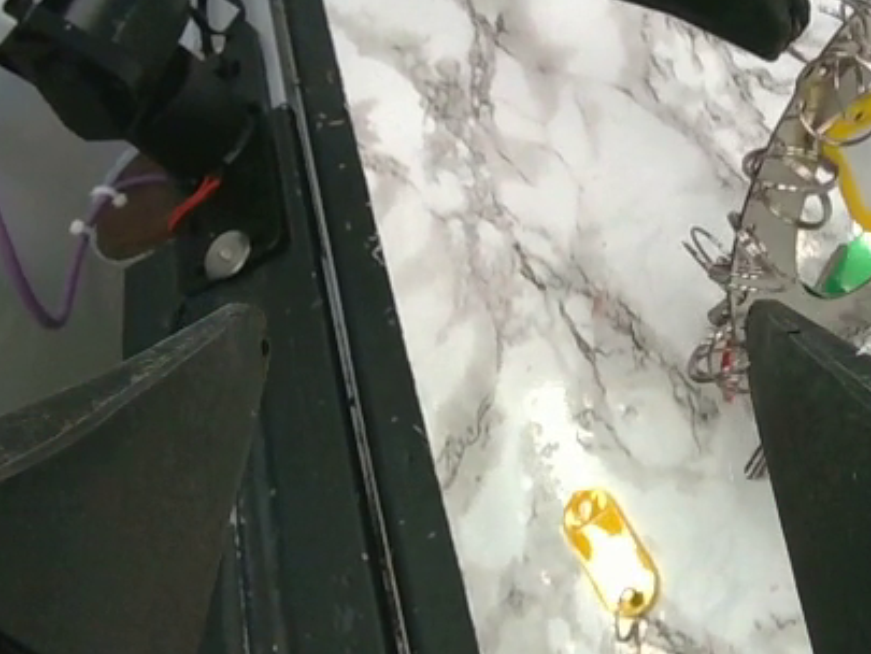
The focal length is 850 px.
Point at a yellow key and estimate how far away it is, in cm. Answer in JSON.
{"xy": [618, 562], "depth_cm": 30.7}
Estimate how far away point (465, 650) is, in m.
0.316
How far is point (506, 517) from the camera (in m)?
0.333
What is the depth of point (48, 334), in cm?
50.1
